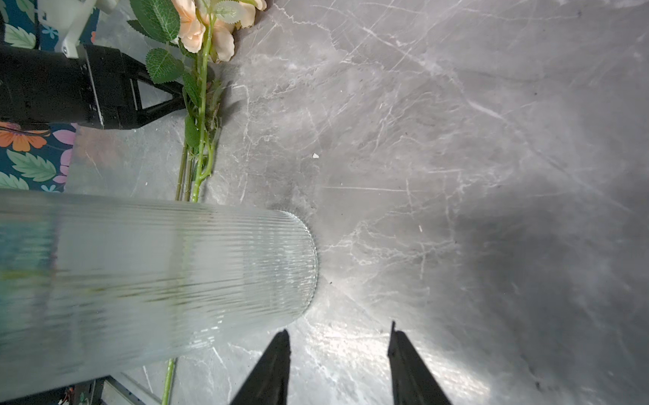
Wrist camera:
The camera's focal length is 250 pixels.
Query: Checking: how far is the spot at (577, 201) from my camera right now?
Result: 118 millimeters
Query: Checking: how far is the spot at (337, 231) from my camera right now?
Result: 189 millimeters
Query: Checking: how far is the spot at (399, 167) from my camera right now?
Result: 169 millimeters
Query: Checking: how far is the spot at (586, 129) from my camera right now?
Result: 119 millimeters
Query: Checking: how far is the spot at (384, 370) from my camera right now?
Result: 157 millimeters
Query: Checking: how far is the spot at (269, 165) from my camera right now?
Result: 238 millimeters
